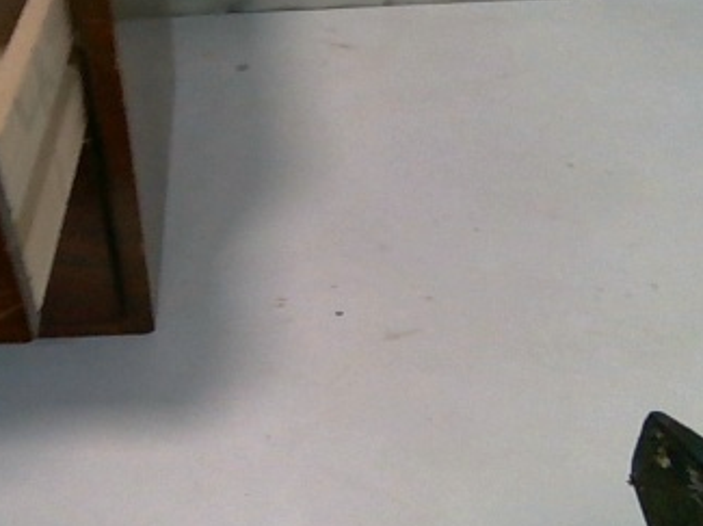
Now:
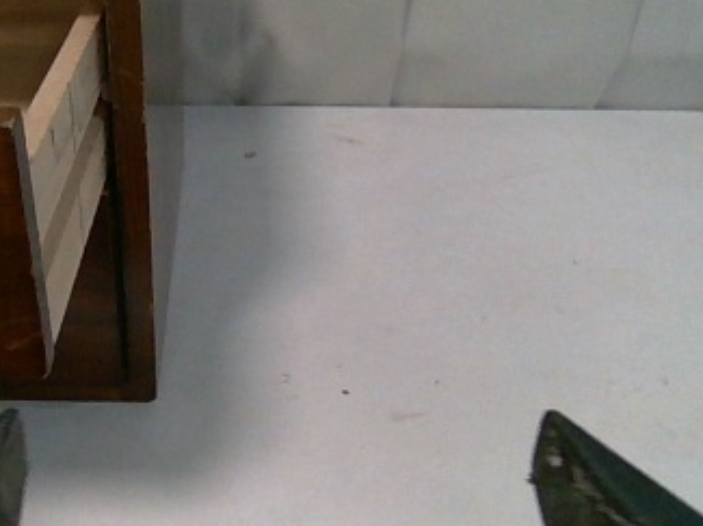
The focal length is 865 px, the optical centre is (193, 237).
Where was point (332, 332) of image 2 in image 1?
[325, 251]
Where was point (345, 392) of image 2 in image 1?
[338, 313]
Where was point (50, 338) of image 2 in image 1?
[34, 305]
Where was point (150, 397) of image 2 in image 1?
[148, 328]
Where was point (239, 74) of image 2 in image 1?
out of view
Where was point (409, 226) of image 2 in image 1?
[403, 135]
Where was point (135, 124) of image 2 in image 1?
[110, 71]
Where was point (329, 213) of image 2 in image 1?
[323, 126]
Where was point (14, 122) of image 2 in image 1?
out of view
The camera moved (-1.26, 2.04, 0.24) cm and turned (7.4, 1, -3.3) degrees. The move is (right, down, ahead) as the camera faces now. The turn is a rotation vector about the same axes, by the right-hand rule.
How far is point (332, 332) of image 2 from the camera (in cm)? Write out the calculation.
Same point in image 1: (325, 251)
Lens distortion: small
Without the rotation = (325, 251) rotated by (-7.4, -1, 3.3) degrees = (307, 371)
Parallax in y = 371 - 332 = 39 px
Pixels from centre = 371 - 237 = 134 px
Depth = (focal length · move down - pixels from centre · move ahead) / parallax = (865 · 2.04 - 134 · 0.24) / 39 = (1764.6 - 32.16) / 39 = 1732.44 / 39 = 44.4 cm
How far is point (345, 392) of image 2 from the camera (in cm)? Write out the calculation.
Same point in image 1: (338, 313)
Lens distortion: small
Without the rotation = (338, 313) rotated by (-7.4, -1, 3.3) degrees = (317, 435)
Parallax in y = 435 - 392 = 43 px
Pixels from centre = 435 - 237 = 198 px
Depth = (focal length · move down - pixels from centre · move ahead) / parallax = (865 · 2.04 - 198 · 0.24) / 43 = (1764.6 - 47.52) / 43 = 1717.08 / 43 = 39.9 cm
